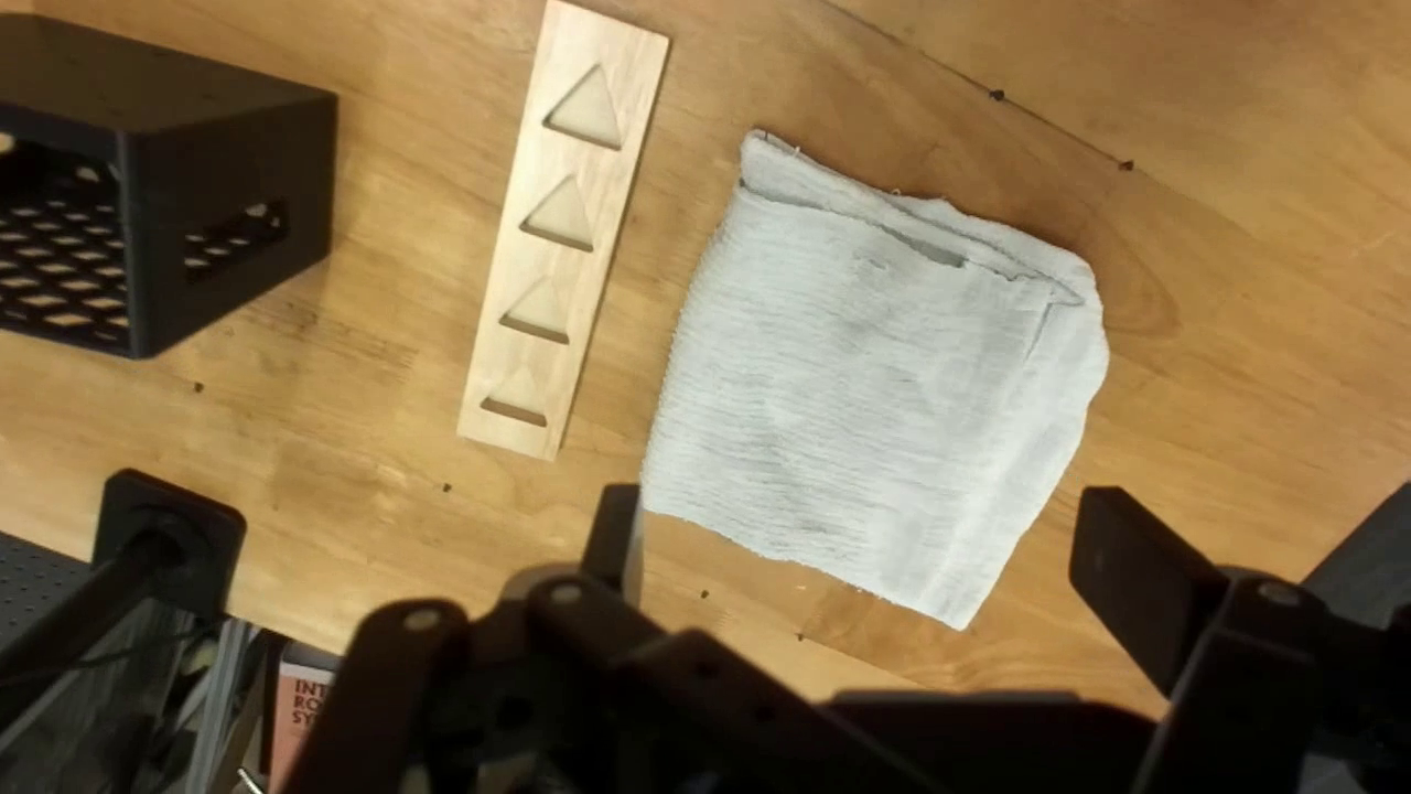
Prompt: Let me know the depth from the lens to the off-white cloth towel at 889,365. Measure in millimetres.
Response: 406 millimetres

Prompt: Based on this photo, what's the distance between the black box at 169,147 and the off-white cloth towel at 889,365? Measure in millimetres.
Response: 307 millimetres

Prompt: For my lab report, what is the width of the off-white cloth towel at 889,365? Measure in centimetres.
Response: 21.7 centimetres

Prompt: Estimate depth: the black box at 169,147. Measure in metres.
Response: 0.258 metres

